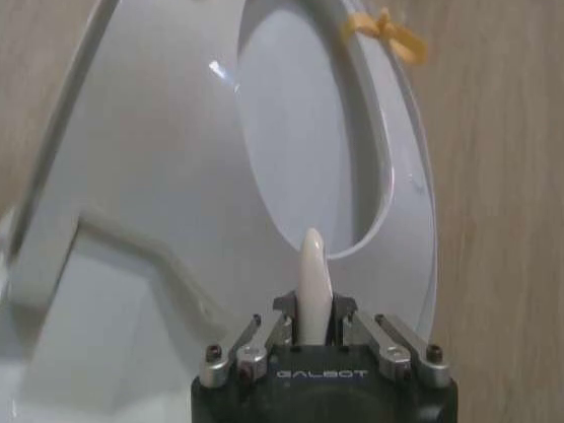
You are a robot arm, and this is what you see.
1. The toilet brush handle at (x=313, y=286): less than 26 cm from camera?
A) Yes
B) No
A
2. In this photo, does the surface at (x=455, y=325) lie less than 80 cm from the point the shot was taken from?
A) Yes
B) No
A
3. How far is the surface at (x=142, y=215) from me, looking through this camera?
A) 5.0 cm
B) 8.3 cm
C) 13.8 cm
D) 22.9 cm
D
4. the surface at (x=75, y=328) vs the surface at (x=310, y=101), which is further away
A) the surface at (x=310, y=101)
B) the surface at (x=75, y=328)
A
